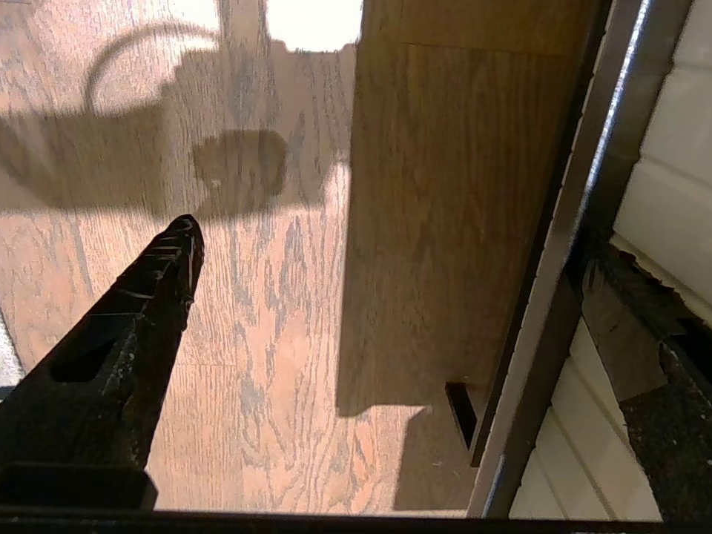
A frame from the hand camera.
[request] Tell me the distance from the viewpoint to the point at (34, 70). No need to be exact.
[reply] About 33 centimeters.
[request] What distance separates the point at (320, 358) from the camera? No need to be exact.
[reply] About 50 centimeters.
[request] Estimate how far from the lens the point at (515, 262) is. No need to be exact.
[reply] About 47 centimeters.
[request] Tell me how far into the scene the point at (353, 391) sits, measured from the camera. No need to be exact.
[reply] About 53 centimeters.
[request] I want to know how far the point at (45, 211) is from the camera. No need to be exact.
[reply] About 38 centimeters.
